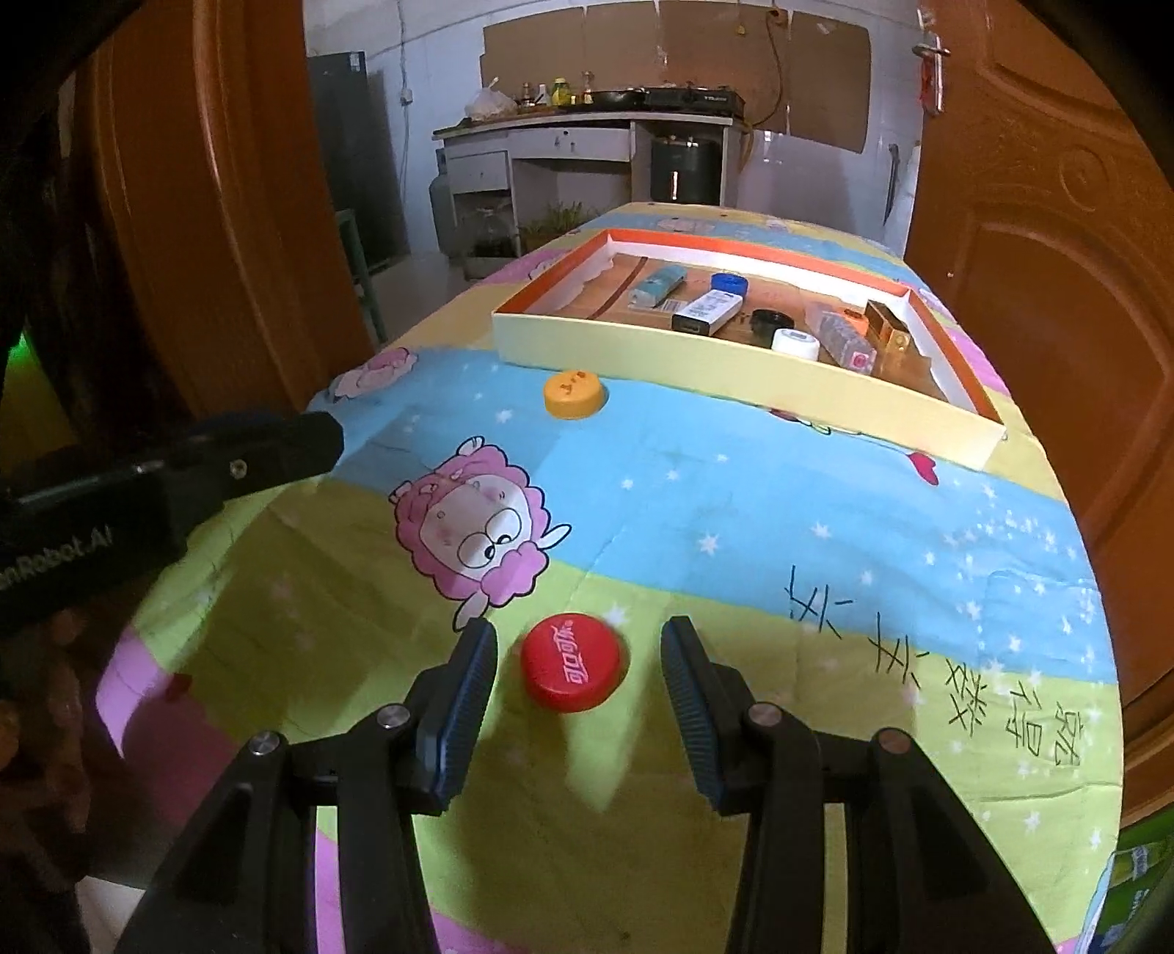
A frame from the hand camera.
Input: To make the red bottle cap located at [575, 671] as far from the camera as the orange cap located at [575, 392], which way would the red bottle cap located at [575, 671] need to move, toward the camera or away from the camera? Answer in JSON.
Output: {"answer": "away from the camera"}
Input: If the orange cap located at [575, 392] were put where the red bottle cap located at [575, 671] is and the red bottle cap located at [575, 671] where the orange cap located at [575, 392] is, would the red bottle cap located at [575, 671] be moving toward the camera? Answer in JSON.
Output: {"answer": "no"}
